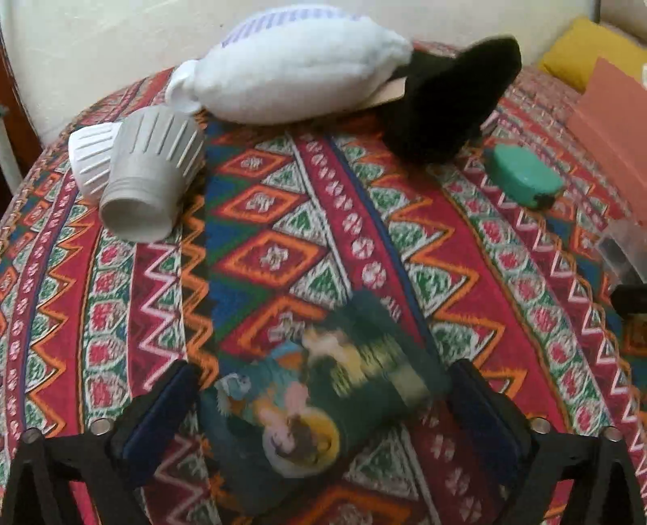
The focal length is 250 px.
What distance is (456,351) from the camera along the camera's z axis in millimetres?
102

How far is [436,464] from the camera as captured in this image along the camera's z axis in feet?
0.250

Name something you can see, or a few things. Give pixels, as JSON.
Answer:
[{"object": "patterned cloth", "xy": [282, 225]}, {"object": "yellow cushion", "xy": [586, 53]}, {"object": "white plush cushion", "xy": [294, 72]}, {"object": "dark green picture-printed box", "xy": [323, 404]}]

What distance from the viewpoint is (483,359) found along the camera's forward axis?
0.099m
